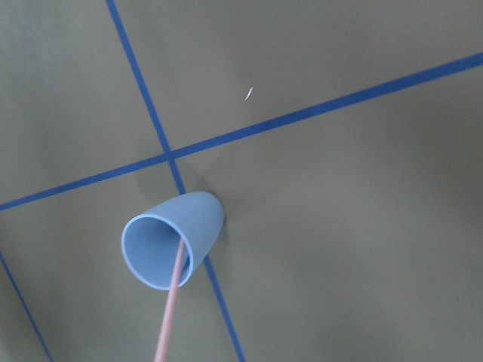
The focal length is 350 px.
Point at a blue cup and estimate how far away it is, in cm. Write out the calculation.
Position in the image: (192, 216)
Edge pixels: (128, 266), (223, 218)
Size in the image = sqrt((223 - 128)**2 + (266 - 218)**2) = 106 px
Real size ~ 11.4 cm
Distance = focal length * real size / size in the image = 350 * 11.4 / 106 = 37.6 cm
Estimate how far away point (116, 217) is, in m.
0.476
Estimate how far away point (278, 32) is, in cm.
33.1
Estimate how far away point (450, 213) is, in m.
0.325
